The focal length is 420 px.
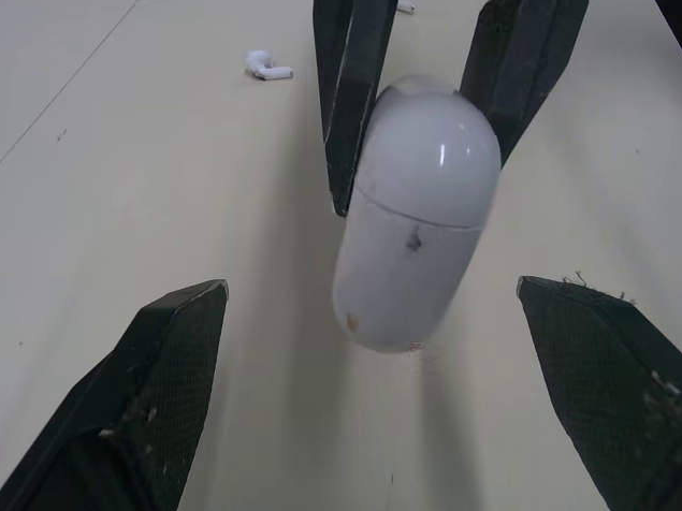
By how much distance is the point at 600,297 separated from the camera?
3.02 inches

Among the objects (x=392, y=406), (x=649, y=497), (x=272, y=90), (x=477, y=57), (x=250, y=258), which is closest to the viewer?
(x=649, y=497)

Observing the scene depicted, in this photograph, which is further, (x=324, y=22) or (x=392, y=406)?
(x=392, y=406)

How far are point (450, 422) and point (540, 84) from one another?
0.375 feet

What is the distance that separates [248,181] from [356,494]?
5.88 inches

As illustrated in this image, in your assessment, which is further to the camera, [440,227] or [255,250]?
[255,250]

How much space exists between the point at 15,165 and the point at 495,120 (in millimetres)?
262

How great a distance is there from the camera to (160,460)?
64 millimetres

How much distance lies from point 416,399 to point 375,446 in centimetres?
2.2

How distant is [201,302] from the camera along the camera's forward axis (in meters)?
0.084

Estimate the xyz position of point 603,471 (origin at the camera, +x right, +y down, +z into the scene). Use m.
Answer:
(0.044, 0.036, 0.069)

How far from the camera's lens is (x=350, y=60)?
73mm

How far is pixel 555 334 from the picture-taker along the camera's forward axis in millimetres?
83

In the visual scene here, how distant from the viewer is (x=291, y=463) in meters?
0.139

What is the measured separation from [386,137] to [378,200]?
11mm

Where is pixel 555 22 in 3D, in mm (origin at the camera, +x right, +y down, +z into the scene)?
(37, -41, 72)

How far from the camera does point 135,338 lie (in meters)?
0.068

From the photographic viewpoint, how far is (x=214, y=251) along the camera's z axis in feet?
0.629

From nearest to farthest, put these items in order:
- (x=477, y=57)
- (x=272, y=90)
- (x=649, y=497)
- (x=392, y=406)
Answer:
(x=649, y=497) < (x=477, y=57) < (x=392, y=406) < (x=272, y=90)

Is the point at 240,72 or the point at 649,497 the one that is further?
the point at 240,72

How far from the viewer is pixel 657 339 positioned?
0.065m

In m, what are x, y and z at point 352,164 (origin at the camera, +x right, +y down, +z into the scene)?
(0.002, -0.016, 0.075)
